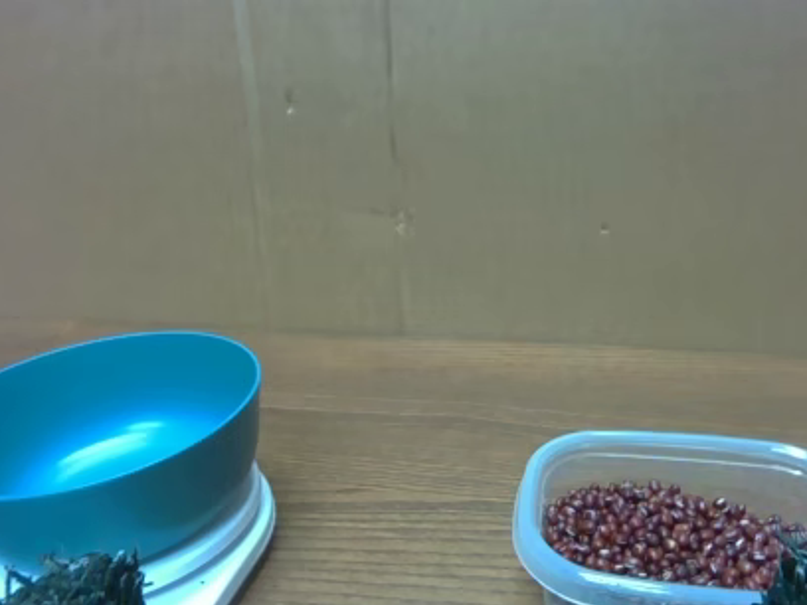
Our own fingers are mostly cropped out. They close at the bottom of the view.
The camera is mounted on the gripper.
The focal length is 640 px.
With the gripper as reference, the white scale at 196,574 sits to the left.
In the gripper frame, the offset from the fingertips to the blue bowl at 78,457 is 23.0 cm to the left, 14.6 cm down and 25.0 cm forward.
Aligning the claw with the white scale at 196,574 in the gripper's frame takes 13.3 cm to the left and 16.5 cm down.
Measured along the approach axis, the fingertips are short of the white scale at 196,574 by 17.4 cm.
